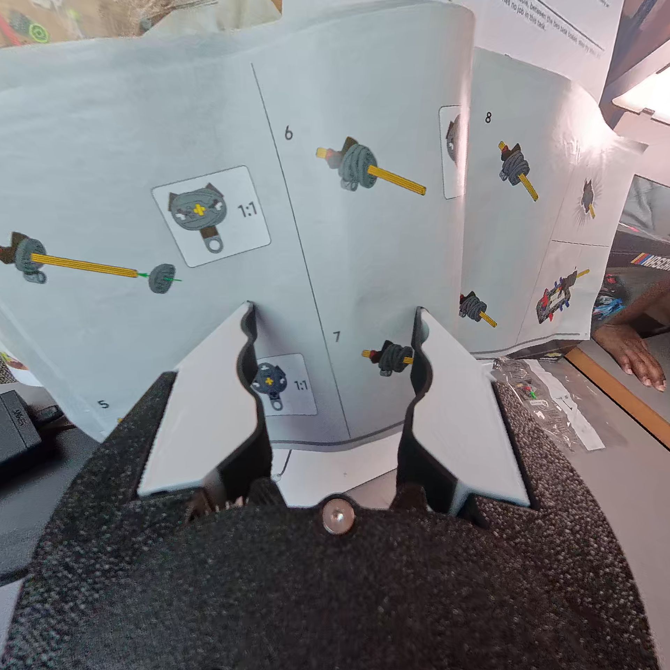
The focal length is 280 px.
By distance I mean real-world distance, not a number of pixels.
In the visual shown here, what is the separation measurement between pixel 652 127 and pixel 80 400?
67.7 centimetres

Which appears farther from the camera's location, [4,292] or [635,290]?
[635,290]

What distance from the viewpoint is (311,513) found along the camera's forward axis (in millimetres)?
52

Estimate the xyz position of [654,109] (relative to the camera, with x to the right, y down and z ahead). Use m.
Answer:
(0.420, -0.297, 0.370)

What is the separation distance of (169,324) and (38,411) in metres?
0.254

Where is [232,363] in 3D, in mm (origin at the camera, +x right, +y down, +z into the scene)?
(-34, 10, 93)

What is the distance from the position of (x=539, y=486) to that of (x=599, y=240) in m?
0.339

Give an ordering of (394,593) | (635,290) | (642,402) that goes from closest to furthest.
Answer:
(394,593), (635,290), (642,402)

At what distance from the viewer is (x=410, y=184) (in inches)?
4.94

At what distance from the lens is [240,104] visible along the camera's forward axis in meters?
0.104

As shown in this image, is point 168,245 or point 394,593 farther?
point 168,245

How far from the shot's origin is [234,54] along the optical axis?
0.100 metres

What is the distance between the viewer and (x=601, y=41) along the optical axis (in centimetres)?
20.4

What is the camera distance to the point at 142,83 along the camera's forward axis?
0.098 m

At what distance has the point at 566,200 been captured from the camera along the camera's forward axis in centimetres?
22.6

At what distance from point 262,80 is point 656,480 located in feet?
2.263

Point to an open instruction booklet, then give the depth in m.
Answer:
(203,119), 0.104 m

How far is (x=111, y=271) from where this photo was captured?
0.382 feet
